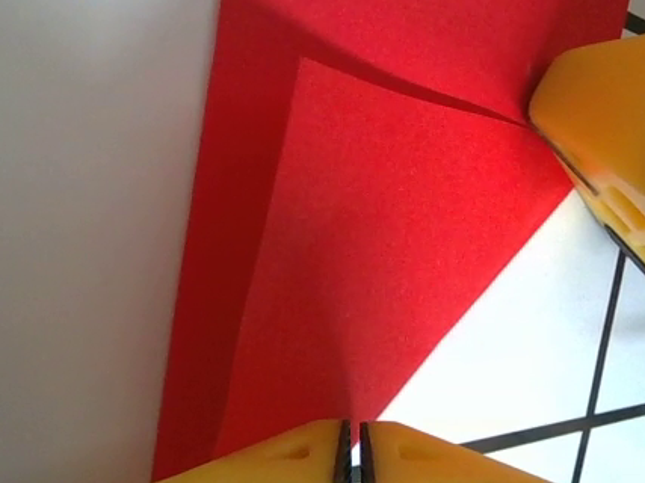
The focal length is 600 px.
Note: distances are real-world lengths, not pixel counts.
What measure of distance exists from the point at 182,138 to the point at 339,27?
3.1cm

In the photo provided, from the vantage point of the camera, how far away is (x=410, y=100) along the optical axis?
10.4 centimetres

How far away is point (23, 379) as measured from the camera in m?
0.080

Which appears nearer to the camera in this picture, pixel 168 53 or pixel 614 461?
pixel 168 53

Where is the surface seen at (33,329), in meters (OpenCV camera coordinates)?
(-0.037, 0.011, 0.079)

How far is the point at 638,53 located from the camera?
0.332 ft

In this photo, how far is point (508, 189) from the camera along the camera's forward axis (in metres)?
0.122

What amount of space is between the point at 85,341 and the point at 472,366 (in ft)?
0.259

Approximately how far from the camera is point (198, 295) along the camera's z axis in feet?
0.297

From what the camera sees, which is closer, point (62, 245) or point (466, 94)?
point (62, 245)

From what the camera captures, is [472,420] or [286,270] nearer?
[286,270]

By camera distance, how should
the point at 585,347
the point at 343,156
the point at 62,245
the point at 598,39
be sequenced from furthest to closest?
1. the point at 585,347
2. the point at 598,39
3. the point at 343,156
4. the point at 62,245

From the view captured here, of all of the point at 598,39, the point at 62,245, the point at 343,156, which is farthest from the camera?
the point at 598,39

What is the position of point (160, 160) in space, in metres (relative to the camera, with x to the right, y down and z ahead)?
(-0.022, -0.011, 0.084)

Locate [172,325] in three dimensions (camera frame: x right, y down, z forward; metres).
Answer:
(-0.022, 0.012, 0.089)

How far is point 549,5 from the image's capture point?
0.387 ft

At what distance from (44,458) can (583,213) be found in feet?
0.392

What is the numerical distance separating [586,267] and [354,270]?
70 mm

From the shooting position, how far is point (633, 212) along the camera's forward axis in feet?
0.350

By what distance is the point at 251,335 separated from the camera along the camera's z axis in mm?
97

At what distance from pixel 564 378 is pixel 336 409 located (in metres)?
0.069

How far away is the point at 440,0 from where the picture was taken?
10.3 centimetres

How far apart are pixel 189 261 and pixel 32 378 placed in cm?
2.5
